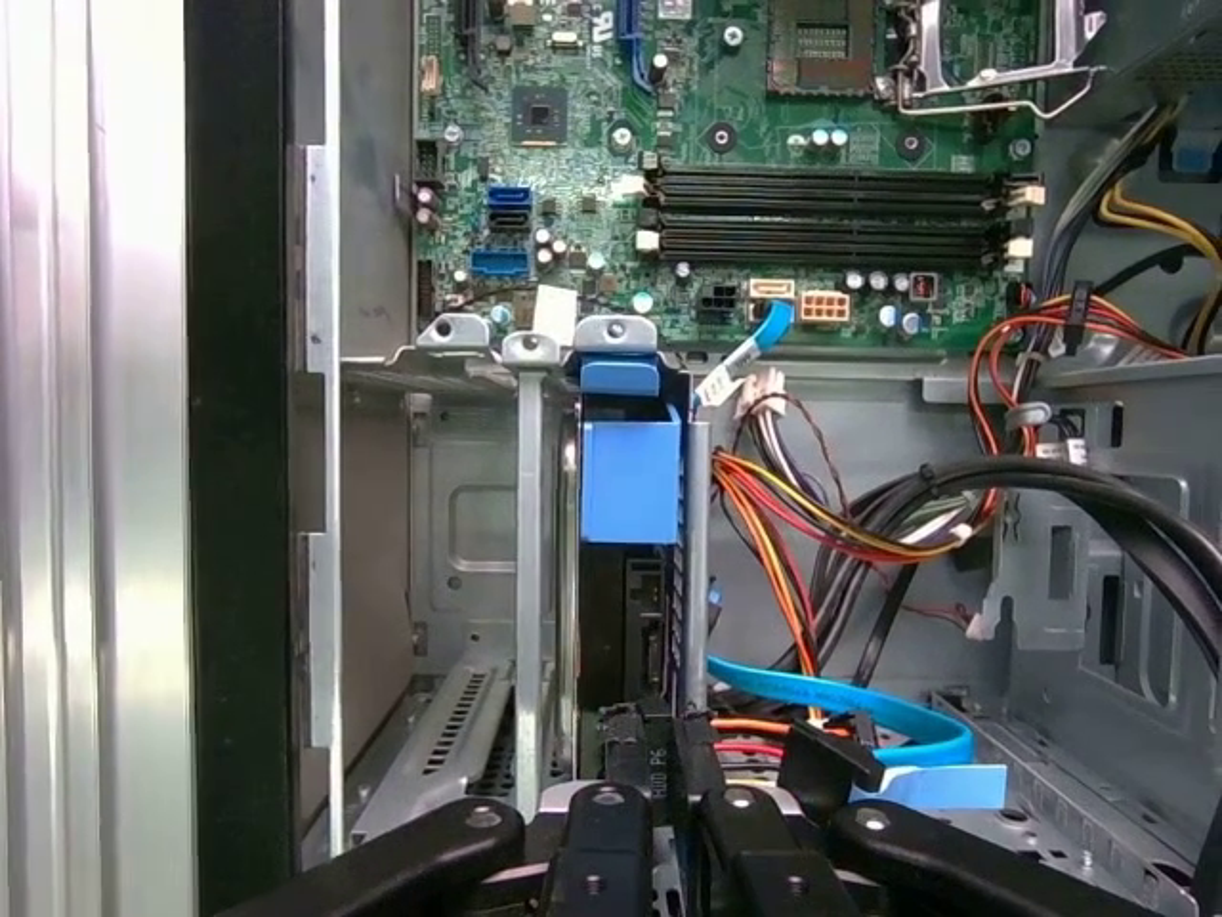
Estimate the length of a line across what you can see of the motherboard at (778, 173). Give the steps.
Actual size ≈ 23.6 cm
Edges: (415, 168), (1030, 177)
Size in the image = √((1030 − 415)² + (177 − 168)²) = 615 px
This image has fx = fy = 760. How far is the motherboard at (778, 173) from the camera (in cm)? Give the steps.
Depth = focal length × actual size ÷ size in the image = 760 × 23.6 ÷ 615 = 29.2 cm
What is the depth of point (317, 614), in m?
0.151
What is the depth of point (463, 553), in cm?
31.7
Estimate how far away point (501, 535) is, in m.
0.317
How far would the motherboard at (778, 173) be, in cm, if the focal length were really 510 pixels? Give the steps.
Depth = focal length × actual size ÷ size in the image = 510 × 23.6 ÷ 615 = 19.6 cm
